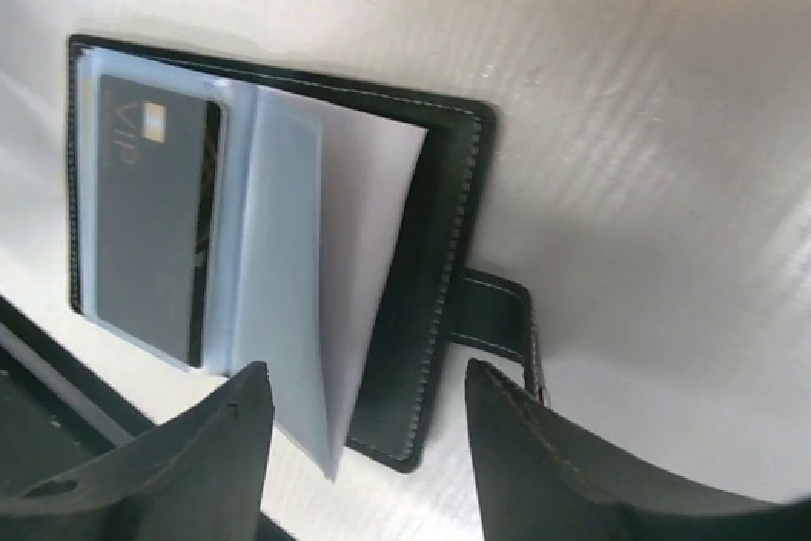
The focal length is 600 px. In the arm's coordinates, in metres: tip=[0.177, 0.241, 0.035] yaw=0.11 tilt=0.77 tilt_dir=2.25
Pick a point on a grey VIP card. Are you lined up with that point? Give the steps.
Grey VIP card: at (160, 134)
Going straight down, the gripper lands at: (412, 344)
Offset right in the picture ≈ -0.085 m
Offset up in the picture ≈ 0.059 m
Picture right, in the arm's axes = (cos(yaw), sin(yaw)) = (cos(0.11), sin(0.11)) = (0.994, 0.110)
Picture up, in the arm's axes = (-sin(yaw), cos(yaw)) = (-0.110, 0.994)
Move = offset right · picture right + offset up · picture up = -0.085 · (0.994, 0.110) + 0.059 · (-0.110, 0.994) = (-0.091, 0.049) m
New position = tip + move = (0.177, 0.241) + (-0.091, 0.049) = (0.086, 0.290) m
Distance to move = √((-0.091)² + 0.049²) = 0.103 m
Lined up (within 0.02 m)? 0.103 ≥ 0.02, so no
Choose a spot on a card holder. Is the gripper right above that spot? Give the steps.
Card holder: at (432, 303)
Going straight down, the gripper lands at: (412, 344)
Offset right in the picture ≈ 0.006 m
Offset up in the picture ≈ 0.012 m
Picture right, in the arm's axes = (cos(yaw), sin(yaw)) = (cos(0.11), sin(0.11)) = (0.994, 0.110)
Picture up, in the arm's axes = (-sin(yaw), cos(yaw)) = (-0.110, 0.994)
Move = offset right · picture right + offset up · picture up = 0.006 · (0.994, 0.110) + 0.012 · (-0.110, 0.994) = (0.005, 0.013) m
New position = tip + move = (0.177, 0.241) + (0.005, 0.013) = (0.182, 0.254) m
Distance to move = √(0.005² + 0.013²) = 0.014 m
Lined up (within 0.02 m)? 0.014 < 0.02, so yes
